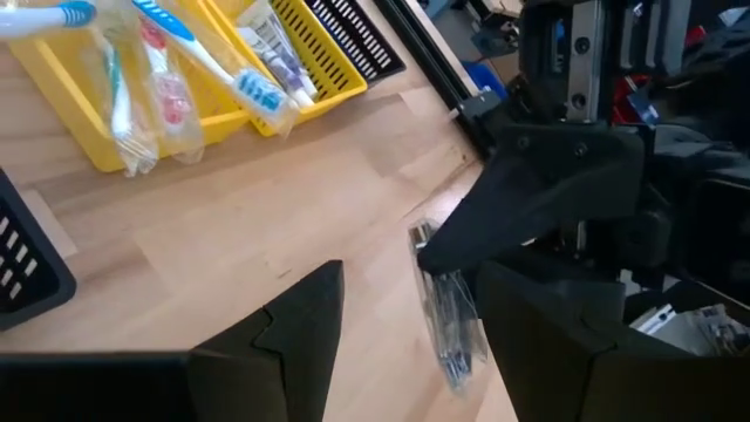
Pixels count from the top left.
To reach the dark basket at (38, 281), does the yellow bin at (340, 82) need to go left or right, judging by the image? Left
On the screen, to get to the dark basket at (38, 281), which vertical direction does the tube at (272, 35) need to take? Down
camera frame: the location of the yellow bin at (340, 82) relative to the tube at (272, 35), as left/right, up/down, forward/back distances? No need to be exact. Right by 6 cm, down by 4 cm and forward by 1 cm
Does sliding the tube at (272, 35) across to the dark basket at (38, 281) bring it closer to the camera or take it farther from the camera? Closer
